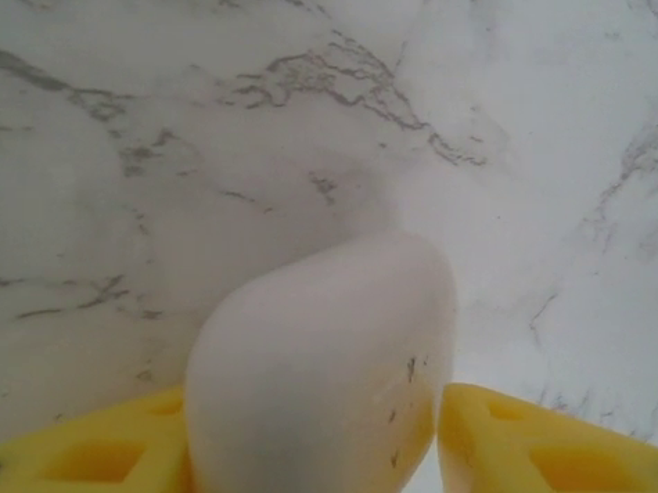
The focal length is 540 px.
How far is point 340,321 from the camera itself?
6.4cm

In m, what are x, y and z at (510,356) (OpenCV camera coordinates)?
(0.049, 0.030, 0.147)

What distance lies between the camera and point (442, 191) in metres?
0.121

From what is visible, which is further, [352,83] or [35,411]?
[352,83]

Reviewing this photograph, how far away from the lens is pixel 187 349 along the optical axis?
89mm

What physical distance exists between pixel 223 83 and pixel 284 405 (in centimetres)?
5.3

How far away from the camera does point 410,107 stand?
0.364 ft

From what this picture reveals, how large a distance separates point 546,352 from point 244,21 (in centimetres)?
12.4

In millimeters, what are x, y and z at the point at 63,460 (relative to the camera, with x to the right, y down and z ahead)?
(-30, 24, 61)

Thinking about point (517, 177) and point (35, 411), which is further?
point (517, 177)

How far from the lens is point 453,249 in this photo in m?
0.126

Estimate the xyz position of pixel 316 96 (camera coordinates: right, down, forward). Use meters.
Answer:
(-0.002, -0.027, 0.097)

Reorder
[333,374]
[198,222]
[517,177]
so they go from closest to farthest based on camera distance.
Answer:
[333,374] → [198,222] → [517,177]

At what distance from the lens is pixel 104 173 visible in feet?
0.254

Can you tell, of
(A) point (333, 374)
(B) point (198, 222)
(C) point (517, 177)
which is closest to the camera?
(A) point (333, 374)

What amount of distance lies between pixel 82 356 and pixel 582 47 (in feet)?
0.467

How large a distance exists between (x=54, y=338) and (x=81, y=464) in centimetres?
2.1

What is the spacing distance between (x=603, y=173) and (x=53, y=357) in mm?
154

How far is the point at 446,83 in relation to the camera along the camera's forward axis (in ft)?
0.382

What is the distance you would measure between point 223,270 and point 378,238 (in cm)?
3.0

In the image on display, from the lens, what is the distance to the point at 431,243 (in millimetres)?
120

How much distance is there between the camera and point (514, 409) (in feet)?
0.237
